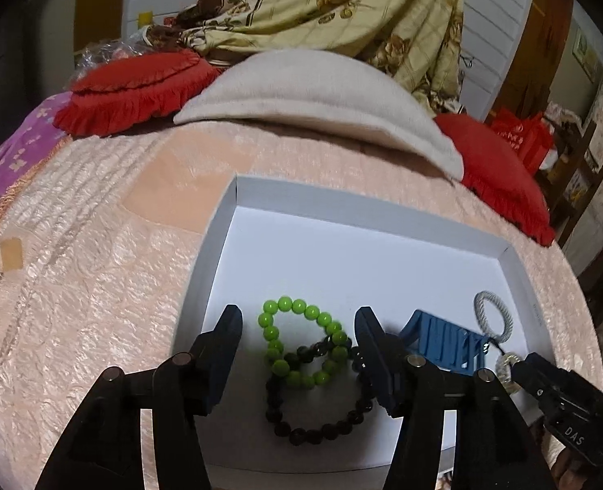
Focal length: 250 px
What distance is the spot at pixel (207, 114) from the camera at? 28 centimetres
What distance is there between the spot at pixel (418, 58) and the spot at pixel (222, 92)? 78 centimetres
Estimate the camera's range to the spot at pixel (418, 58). 64 centimetres
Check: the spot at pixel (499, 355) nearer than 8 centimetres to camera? no
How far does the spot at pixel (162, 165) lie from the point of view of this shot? 22 centimetres
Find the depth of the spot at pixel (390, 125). 29 centimetres
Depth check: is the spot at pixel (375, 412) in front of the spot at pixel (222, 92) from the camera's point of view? yes
